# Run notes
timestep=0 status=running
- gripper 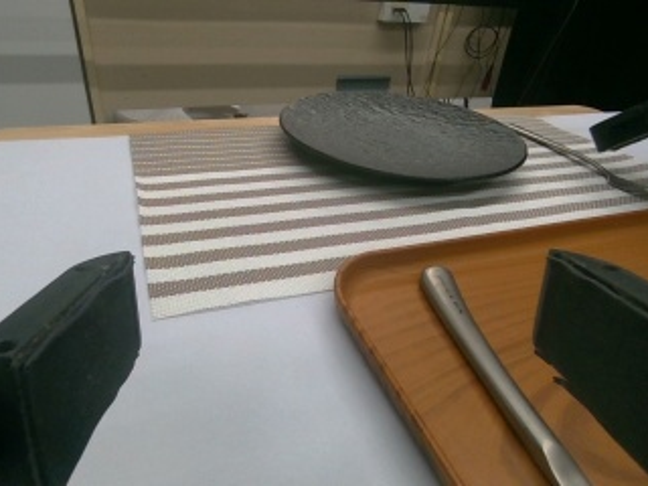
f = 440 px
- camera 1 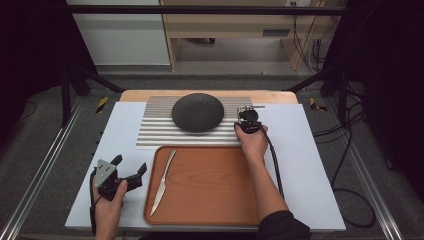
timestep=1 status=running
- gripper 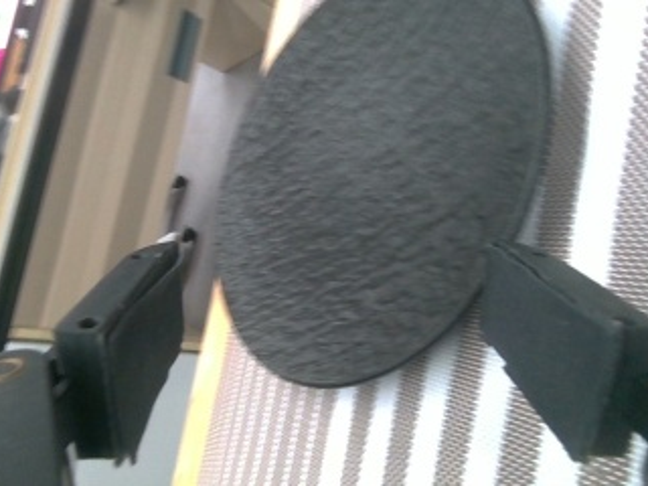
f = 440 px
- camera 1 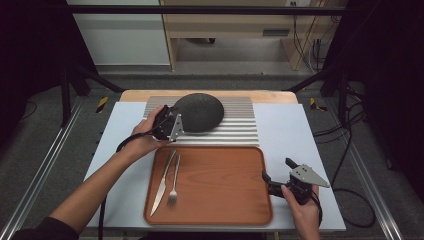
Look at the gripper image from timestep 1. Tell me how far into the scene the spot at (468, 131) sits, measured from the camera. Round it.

0.17 meters

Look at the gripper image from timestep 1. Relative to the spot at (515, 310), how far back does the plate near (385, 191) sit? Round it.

0.11 meters

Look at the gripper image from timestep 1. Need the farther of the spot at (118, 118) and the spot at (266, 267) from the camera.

The spot at (118, 118)

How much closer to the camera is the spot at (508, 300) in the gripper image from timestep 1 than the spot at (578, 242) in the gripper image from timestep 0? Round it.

0.20 meters

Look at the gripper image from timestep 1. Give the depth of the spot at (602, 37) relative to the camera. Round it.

0.16 meters

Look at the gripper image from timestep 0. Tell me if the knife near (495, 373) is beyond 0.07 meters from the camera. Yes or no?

Yes

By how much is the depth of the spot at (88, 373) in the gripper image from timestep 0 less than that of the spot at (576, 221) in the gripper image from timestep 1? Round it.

0.08 meters

